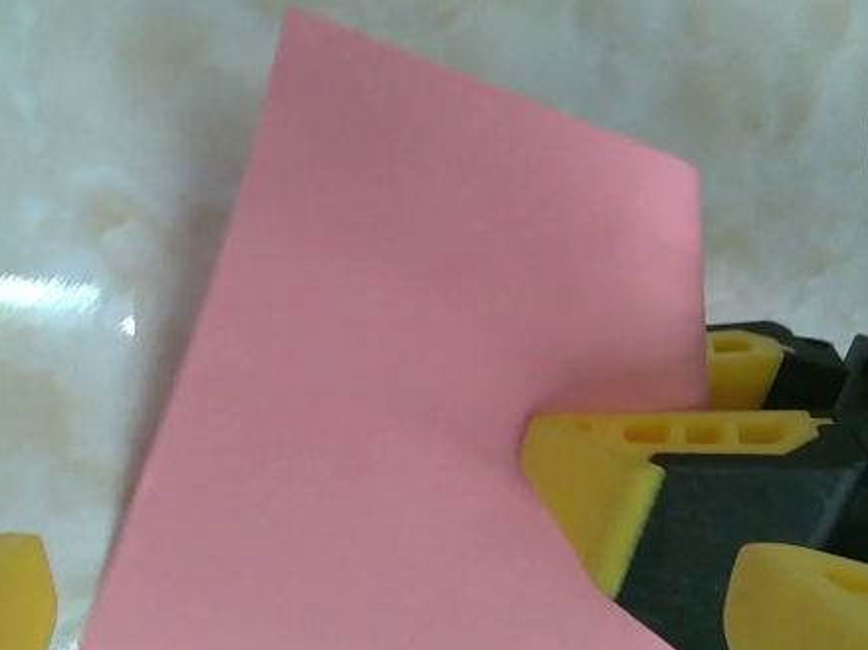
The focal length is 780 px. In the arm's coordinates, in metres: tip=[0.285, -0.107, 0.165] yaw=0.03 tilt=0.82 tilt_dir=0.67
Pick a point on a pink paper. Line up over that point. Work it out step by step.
Pink paper: at (452, 260)
Spot straight below the gripper: (26, 415)
Error right in the image ≈ 0.065 m
Error up in the image ≈ 0.041 m
Image right, in the arm's axes = (cos(yaw), sin(yaw)) = (cos(0.03), sin(0.03)) = (1.000, 0.030)
Image up, in the arm's axes = (-sin(yaw), cos(yaw)) = (-0.030, 1.000)
Move = error right * image right + error up * image up = 0.065 * (1.000, 0.030) + 0.041 * (-0.030, 1.000) = (0.064, 0.043) m
Goal = tip + move = (0.285, -0.107) + (0.064, 0.043) = (0.349, -0.064) m
Distance to move = sqrt(0.064^2 + 0.043^2) = 0.077 m
Lined up before moving (within 0.02 m)? 0.077 >= 0.02, so no
